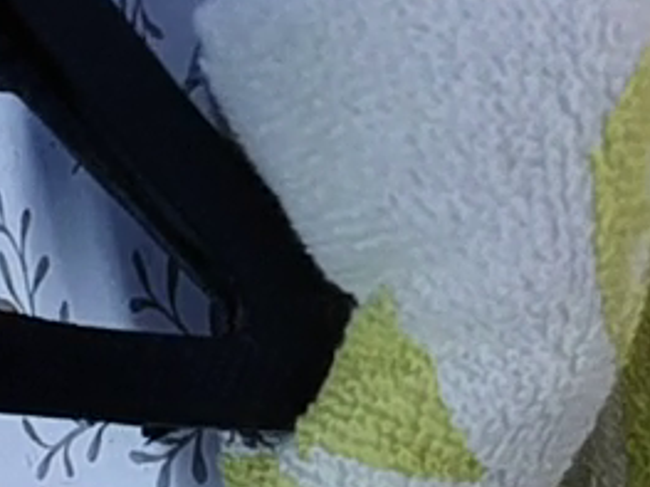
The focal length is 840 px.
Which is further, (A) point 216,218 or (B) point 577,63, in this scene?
(A) point 216,218

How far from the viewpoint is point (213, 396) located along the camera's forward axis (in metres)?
0.085

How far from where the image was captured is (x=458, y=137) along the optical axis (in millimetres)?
70

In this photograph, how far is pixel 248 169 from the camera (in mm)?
89

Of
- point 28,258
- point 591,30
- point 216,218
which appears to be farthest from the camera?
point 28,258

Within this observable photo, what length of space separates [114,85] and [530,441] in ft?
0.173

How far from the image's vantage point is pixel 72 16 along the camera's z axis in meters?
0.080

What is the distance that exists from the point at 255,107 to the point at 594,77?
32 millimetres

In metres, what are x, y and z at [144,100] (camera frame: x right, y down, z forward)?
(-0.019, -0.014, 0.084)

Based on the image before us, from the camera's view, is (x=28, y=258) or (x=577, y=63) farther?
(x=28, y=258)

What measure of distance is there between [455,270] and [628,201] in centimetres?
1.6

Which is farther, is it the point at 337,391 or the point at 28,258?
the point at 28,258

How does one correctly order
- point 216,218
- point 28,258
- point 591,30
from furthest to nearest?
1. point 28,258
2. point 216,218
3. point 591,30

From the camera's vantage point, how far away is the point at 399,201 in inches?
2.89

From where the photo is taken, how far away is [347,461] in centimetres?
7.5

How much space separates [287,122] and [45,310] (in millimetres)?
95

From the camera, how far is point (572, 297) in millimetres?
69

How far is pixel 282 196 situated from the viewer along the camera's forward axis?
8.3cm

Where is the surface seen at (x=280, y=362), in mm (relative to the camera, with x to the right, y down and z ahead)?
(-5, 13, 89)

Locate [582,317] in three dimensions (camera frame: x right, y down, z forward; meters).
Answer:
(0.022, 0.007, 0.070)

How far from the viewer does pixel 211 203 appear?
0.287 ft

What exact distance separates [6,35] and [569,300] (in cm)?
6.2
